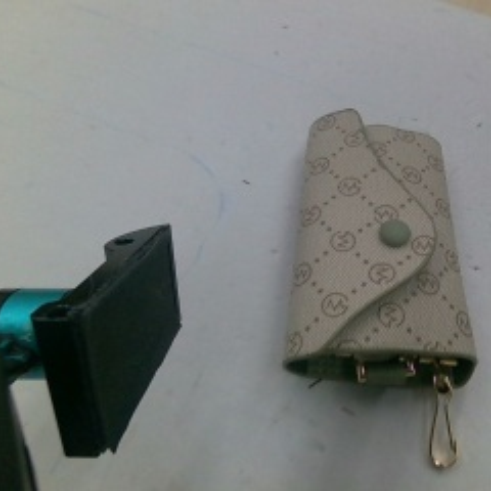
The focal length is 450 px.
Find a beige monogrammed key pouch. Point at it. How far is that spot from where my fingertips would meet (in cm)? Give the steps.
Where the fingertips would meet: at (349, 275), depth ~ 11.4 cm
Beige monogrammed key pouch: at (379, 332), depth ~ 13.6 cm
Ahead = object depth - fingertip depth = 13.6 - 11.4 = 2.2 cm
Right of the fingertips ~ 1.1 cm
Down from the fingertips ~ 1.9 cm
Distance = sqrt(ahead**2 + right**2 + down**2) = sqrt(2.2**2 + 1.1**2 + 1.9**2) = 3.1 cm
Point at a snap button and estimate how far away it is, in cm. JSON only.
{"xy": [393, 232], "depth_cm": 15.1}
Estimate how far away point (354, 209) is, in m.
0.158
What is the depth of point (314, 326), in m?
0.136
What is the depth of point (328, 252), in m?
0.149
